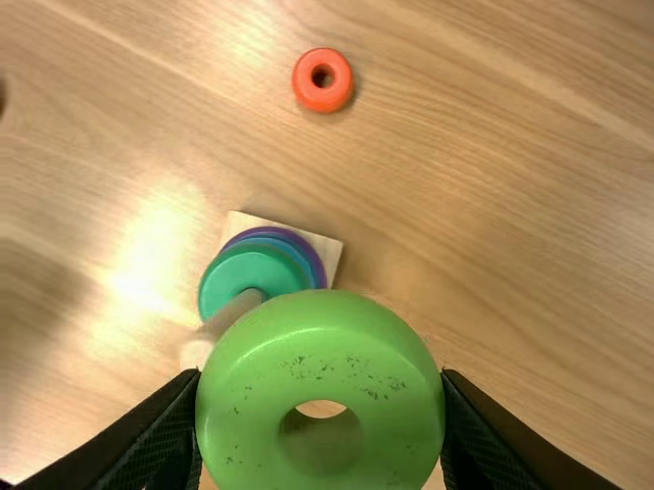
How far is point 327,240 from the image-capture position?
0.915 feet

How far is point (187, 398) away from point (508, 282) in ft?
0.911

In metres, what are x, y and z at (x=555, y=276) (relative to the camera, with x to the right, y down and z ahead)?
(0.180, 0.023, 0.301)

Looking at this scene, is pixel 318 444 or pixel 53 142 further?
pixel 53 142

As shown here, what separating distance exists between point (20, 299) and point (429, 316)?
311 mm

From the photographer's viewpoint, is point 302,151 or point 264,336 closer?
point 264,336

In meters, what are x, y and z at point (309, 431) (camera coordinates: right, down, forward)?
(-0.003, 0.043, 0.091)

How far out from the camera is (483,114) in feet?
0.962

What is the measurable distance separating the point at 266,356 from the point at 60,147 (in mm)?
300

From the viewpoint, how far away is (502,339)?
303mm

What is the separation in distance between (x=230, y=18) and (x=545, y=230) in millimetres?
282

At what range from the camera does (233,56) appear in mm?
289

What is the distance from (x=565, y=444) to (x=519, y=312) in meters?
0.113

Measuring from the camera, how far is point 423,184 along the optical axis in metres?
0.296

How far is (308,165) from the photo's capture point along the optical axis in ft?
0.966

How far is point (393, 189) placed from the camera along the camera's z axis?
11.65 inches

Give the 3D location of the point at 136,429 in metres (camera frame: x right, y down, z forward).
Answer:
(-0.030, 0.030, 0.064)

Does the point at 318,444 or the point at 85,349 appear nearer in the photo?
the point at 318,444

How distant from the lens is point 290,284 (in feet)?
0.660

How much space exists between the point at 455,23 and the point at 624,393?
0.313m

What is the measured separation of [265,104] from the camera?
291mm
